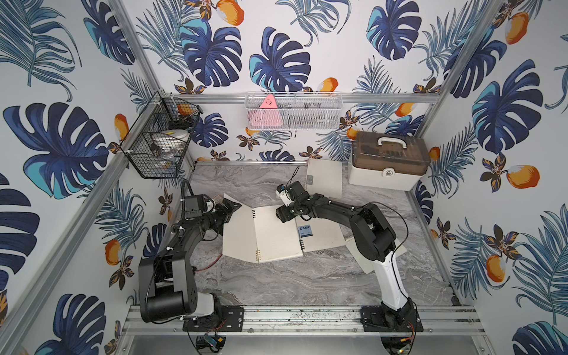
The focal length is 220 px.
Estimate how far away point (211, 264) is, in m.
0.886
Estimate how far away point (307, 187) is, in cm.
112.4
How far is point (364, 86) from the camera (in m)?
0.925
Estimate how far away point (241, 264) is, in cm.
88.6
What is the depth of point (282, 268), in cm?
87.9
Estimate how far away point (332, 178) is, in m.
1.162
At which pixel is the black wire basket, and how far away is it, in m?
(157, 145), 0.837 m
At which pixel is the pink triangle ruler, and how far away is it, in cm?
(268, 115), 88.7 cm
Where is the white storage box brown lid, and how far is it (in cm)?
(388, 160), 98.2 cm
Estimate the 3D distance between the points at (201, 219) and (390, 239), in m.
0.548
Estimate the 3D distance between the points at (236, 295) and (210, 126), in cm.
77.9
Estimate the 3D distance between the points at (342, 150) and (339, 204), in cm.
62.0
